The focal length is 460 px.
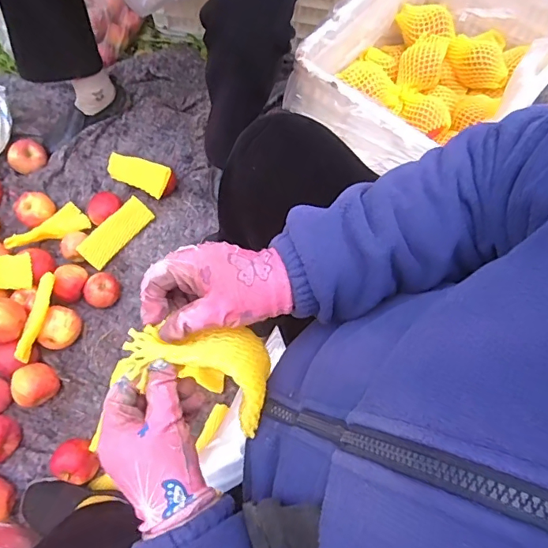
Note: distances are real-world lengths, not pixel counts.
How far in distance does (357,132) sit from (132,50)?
673 millimetres

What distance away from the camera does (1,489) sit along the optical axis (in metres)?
0.768

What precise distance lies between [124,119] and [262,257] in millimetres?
814

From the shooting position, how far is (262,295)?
13.76 inches

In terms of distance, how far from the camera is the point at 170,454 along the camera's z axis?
0.322 m

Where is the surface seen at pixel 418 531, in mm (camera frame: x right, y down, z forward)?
(55, 98, 182)

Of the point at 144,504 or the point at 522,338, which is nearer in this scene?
the point at 522,338

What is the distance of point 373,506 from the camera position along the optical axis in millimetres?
202

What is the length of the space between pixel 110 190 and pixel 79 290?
233mm

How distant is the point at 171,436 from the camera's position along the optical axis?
32.9 centimetres

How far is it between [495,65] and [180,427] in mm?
919

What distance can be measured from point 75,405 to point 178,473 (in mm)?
609

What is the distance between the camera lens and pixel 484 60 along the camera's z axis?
911 millimetres

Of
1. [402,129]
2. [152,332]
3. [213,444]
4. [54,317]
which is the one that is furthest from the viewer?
[54,317]

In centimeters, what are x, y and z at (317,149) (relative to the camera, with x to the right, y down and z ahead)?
(5.0, -14.5, 53.7)

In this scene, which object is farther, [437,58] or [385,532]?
[437,58]

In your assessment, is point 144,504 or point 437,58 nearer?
point 144,504

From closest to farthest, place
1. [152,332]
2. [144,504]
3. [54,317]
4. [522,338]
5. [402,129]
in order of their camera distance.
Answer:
[522,338]
[144,504]
[152,332]
[402,129]
[54,317]

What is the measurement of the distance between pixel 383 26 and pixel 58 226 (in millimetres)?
746

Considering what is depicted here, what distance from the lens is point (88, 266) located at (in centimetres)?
89.0

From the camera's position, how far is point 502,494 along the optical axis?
0.539 ft

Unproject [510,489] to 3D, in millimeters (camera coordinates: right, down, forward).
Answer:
(81, 74, 164)

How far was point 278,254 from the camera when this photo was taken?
363mm
